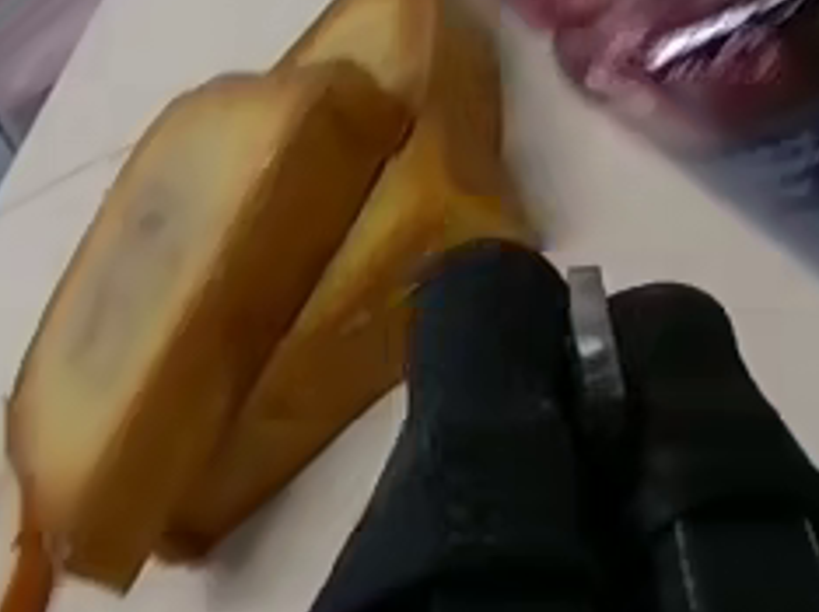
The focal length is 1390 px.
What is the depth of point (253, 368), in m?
0.269
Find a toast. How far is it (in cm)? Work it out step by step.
Pixel: (229, 208)
Edge pixels: (33, 536), (314, 69)
Size in the image = √((314 - 33)² + (536 - 69)²) = 545 px
Actual size ≈ 10.8 cm
Depth = focal length × actual size / size in the image = 1390 × 10.8 / 545 = 27.5 cm
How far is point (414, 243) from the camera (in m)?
0.251
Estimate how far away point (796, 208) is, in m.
0.139
